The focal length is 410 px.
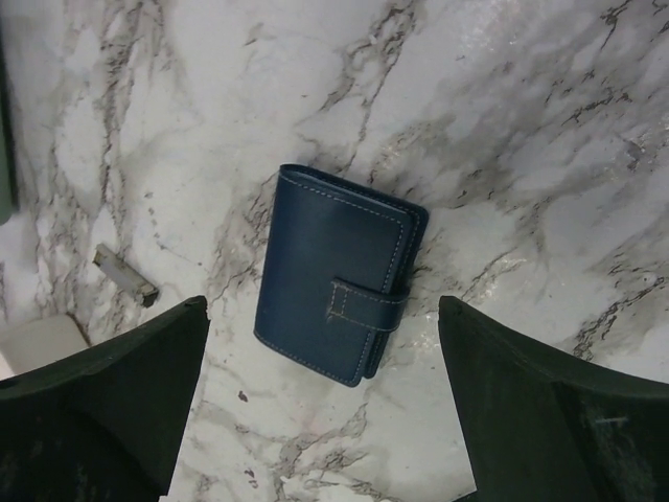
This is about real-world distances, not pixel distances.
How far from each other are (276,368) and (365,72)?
0.19 m

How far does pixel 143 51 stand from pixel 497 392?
0.24m

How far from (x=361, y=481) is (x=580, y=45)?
27.7 cm

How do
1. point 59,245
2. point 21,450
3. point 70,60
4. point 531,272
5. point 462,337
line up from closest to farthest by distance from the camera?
point 21,450 < point 462,337 < point 531,272 < point 70,60 < point 59,245

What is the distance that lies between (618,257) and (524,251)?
1.44 inches

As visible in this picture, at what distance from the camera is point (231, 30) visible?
0.662ft

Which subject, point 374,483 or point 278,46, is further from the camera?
point 374,483

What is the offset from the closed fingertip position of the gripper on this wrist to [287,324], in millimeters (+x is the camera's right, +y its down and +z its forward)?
(-21, 19, 75)

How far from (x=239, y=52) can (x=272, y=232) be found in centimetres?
9.2

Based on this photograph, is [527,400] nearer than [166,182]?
Yes

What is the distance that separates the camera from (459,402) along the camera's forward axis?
12.5 cm

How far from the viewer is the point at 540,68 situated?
0.16m

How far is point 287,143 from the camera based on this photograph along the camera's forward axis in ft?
0.69

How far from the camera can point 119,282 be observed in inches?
11.42

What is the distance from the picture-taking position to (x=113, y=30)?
9.03 inches

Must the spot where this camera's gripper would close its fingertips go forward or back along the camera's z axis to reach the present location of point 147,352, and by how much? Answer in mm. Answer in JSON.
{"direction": "back", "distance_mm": 46}

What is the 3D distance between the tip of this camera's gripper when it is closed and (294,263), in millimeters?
64

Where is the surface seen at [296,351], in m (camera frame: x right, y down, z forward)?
(-0.023, 0.055, 0.229)

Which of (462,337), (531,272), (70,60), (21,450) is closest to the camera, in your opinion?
(21,450)

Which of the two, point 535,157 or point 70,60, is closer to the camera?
point 535,157

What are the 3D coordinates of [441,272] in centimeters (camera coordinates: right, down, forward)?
(5.2, 0.9, 20.4)

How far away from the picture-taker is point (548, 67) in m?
0.16

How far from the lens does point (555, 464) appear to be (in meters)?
0.07

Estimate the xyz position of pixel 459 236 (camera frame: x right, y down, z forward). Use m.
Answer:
(0.057, -0.008, 0.194)

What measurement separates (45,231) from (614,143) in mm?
377

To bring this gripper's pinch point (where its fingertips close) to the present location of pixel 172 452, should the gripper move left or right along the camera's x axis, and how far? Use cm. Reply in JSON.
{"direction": "left", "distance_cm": 4.2}

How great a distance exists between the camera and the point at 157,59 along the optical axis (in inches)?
8.83
